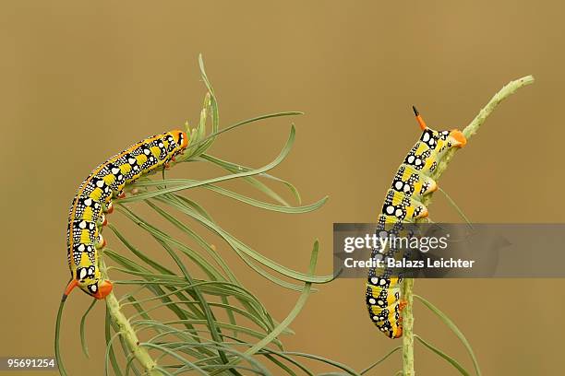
If I'm looking through this camera, how far away is the narrow green leaf located at (83, 329)? Tell me briefly.
=> The estimated depth of the narrow green leaf located at (83, 329) from the camera is 37.8cm.
